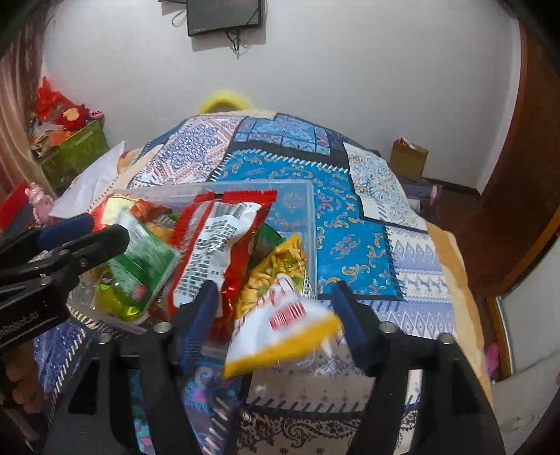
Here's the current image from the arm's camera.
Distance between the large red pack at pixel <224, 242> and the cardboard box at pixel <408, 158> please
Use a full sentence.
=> The estimated distance from the cardboard box at pixel <408, 158> to the large red pack at pixel <224, 242> is 1.177 m.
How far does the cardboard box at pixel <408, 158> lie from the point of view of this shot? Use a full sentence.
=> The cardboard box at pixel <408, 158> has a depth from the camera of 0.945 m.
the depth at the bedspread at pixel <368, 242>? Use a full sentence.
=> Looking through the camera, the bedspread at pixel <368, 242> is about 0.244 m away.
